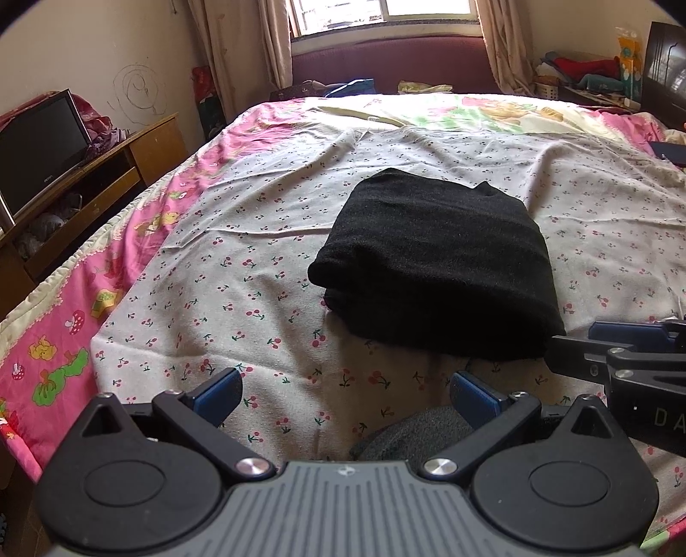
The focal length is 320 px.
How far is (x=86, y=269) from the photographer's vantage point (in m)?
0.449

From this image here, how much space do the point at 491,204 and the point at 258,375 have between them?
0.294m

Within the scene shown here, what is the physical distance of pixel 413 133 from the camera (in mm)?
601

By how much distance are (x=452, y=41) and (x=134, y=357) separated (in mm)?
2340

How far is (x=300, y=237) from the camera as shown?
1.271ft

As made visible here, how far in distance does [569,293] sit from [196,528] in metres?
0.333

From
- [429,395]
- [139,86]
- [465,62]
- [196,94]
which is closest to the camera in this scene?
[429,395]

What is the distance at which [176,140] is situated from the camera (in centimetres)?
123.7

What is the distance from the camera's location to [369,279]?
23.5cm

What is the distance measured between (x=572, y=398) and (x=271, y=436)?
0.774 ft

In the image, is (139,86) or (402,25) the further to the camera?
(402,25)

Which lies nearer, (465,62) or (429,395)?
(429,395)

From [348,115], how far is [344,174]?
0.505 m

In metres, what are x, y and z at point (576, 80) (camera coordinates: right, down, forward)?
(1.373, -1.279, 1.174)

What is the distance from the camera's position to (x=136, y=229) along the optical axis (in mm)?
540

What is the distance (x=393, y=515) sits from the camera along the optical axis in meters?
0.046

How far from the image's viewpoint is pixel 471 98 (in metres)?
0.916

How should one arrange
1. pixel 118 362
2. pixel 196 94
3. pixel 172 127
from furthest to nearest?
pixel 196 94, pixel 172 127, pixel 118 362

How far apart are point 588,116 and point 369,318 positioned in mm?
1124

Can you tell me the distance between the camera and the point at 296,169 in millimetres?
509

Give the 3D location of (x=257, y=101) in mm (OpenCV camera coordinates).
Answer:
(-627, -1405, 1929)

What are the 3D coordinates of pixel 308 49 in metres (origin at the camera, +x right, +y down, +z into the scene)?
(-0.261, -1.765, 1.769)

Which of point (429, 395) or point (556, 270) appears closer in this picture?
point (429, 395)
